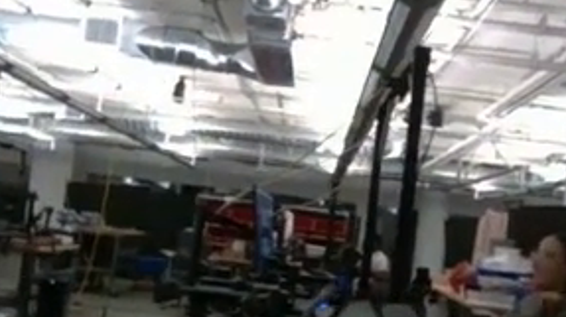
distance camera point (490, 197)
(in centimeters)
It's 555.0 centimeters away.
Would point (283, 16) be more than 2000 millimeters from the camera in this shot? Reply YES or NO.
YES
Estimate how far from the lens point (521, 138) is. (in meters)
5.464 meters.
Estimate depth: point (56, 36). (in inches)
The depth is 214.3 inches.
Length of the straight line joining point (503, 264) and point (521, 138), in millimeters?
Around 1640 millimeters, point to point.
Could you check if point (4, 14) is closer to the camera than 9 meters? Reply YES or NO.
YES
